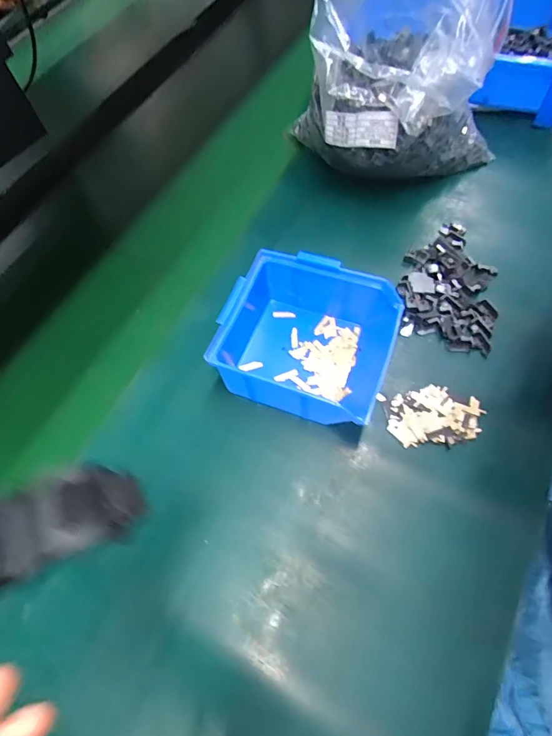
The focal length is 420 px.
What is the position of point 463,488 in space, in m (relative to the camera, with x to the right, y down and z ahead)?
(0.149, 0.096, 0.335)

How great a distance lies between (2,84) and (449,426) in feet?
2.028

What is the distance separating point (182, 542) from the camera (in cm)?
33.3

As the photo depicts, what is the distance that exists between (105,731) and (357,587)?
0.194m

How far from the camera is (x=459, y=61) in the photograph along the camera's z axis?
1.249 feet

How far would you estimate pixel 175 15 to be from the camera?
1334 mm

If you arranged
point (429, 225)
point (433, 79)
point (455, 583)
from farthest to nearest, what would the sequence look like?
point (429, 225)
point (433, 79)
point (455, 583)

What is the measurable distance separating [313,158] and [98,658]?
1.723 ft

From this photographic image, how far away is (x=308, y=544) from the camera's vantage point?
32.4 centimetres

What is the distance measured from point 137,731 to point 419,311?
393 mm

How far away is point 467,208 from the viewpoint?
0.464 m

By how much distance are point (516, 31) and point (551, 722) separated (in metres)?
0.755

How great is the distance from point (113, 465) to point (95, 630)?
12.3cm

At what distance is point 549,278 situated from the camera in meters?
0.408

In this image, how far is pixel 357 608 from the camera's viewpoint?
1.000 ft

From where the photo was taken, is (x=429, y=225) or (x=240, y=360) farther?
(x=429, y=225)

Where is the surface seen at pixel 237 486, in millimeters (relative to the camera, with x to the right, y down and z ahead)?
(-32, 98, 348)

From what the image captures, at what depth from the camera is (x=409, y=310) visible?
0.398 meters

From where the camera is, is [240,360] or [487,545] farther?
[240,360]

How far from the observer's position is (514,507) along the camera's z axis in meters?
0.326

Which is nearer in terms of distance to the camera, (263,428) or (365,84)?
(263,428)

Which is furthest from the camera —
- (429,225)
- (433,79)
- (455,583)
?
(429,225)

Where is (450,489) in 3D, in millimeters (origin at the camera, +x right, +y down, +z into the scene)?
(139, 97, 335)
